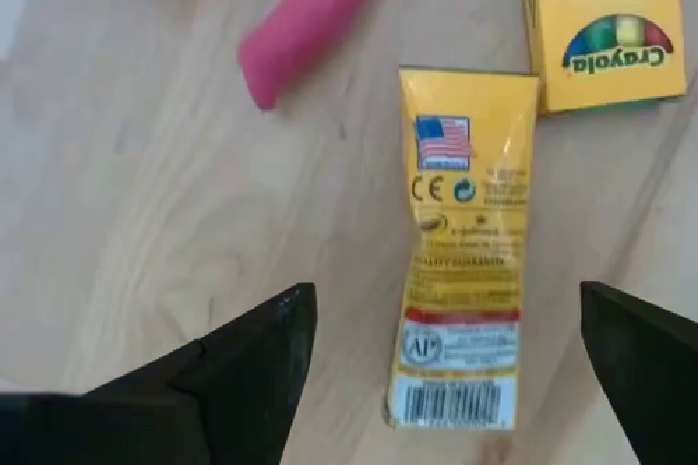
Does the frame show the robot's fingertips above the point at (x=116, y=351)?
yes
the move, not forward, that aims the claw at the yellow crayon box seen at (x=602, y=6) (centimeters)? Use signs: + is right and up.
(4.3, 6.8)
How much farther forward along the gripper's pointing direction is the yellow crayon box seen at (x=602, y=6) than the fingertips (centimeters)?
3.6
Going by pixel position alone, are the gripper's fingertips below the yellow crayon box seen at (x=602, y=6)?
yes
